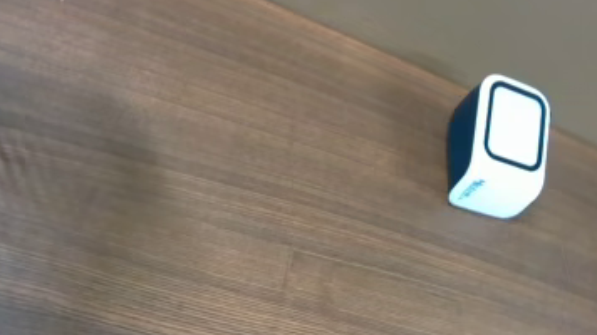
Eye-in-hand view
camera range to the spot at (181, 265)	42.8 cm
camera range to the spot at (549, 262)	56.0 cm
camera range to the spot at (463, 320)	48.6 cm
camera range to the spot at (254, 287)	43.7 cm
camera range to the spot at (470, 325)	48.5 cm
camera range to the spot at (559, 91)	64.2 cm
